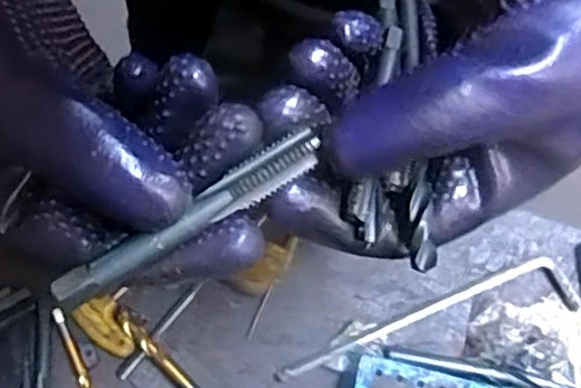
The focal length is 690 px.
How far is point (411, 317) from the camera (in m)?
0.390
